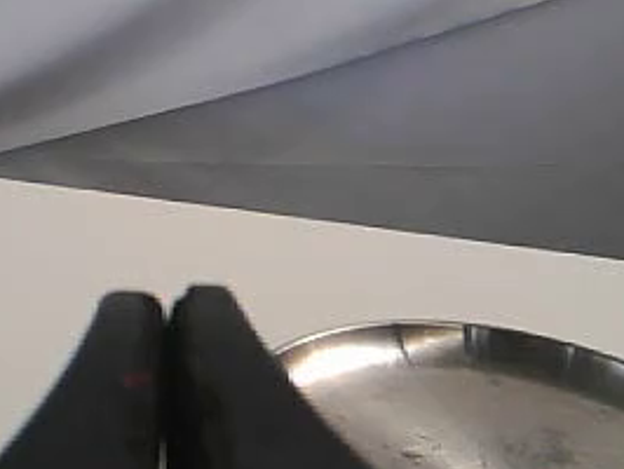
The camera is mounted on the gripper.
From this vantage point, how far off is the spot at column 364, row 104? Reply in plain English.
About 1.28 m.

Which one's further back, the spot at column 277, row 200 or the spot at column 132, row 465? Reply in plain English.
The spot at column 277, row 200, by depth.

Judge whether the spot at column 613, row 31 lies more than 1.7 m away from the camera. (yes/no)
No.

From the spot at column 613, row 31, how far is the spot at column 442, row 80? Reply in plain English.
Roughly 0.19 m in a straight line.

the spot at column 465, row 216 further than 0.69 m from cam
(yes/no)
Yes.

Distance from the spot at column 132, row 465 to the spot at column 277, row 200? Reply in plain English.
Approximately 1.24 m.

